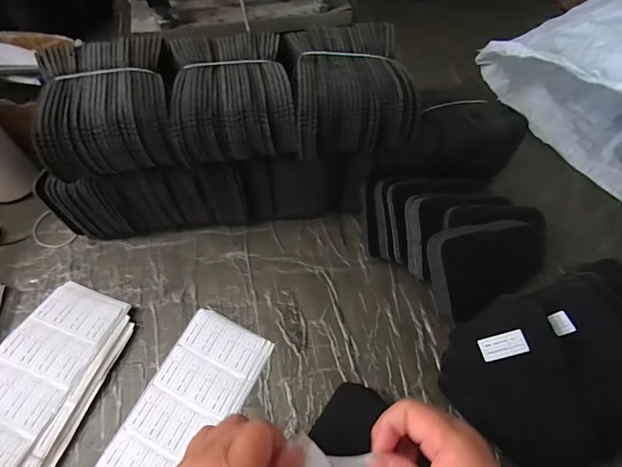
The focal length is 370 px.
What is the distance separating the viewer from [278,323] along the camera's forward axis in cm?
41.0

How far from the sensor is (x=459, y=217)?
1.313ft

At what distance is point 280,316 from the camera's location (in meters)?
0.41

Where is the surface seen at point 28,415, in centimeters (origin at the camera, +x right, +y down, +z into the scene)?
(-25.5, 16.4, 34.1)

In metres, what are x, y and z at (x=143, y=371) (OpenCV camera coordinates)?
(-0.170, 0.140, 0.382)

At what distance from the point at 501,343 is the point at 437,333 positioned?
0.223ft

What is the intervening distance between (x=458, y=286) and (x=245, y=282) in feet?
0.76

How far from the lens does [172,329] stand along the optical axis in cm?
40.2

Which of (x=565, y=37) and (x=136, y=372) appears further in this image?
(x=565, y=37)

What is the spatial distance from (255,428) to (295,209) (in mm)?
261

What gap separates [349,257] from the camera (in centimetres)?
45.3

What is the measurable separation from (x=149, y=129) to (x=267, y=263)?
19.4cm

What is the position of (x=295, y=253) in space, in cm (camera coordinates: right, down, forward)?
(-1.8, 2.4, 45.3)

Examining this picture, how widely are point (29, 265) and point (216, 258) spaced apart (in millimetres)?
212

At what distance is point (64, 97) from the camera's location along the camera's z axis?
33.4 centimetres

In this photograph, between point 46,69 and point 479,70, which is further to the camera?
point 479,70

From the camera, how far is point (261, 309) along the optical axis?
41.9 cm

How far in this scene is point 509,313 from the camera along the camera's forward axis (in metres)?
0.37

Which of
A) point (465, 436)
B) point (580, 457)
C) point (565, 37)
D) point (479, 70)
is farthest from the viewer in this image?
point (479, 70)

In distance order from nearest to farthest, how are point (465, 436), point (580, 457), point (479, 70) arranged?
point (465, 436)
point (580, 457)
point (479, 70)

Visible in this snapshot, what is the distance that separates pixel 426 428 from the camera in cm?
24.3

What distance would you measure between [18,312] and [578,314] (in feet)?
1.86

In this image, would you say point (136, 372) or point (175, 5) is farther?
point (175, 5)
